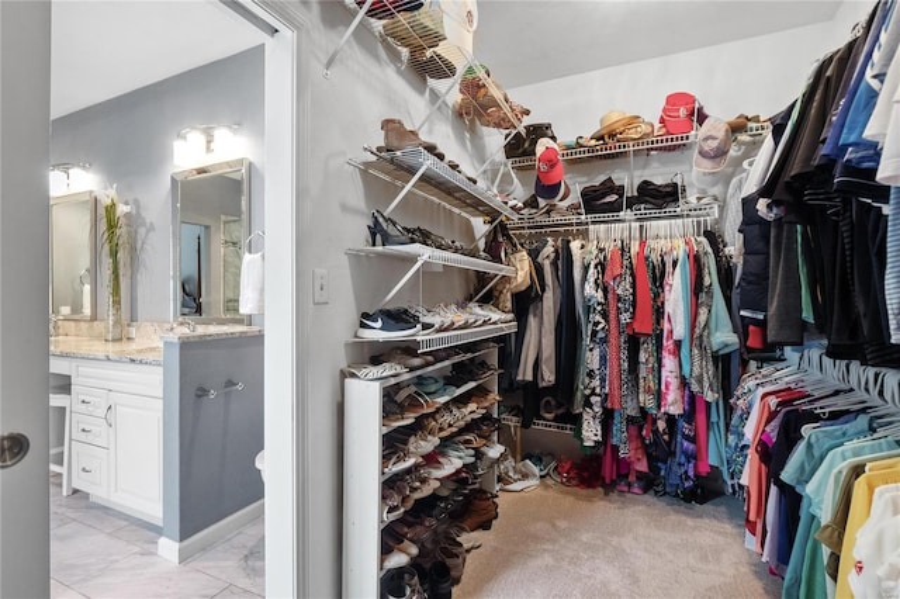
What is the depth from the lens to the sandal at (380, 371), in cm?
149.5
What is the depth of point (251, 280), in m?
2.21
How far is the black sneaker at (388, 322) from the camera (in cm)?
153.7
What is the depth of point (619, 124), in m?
2.62
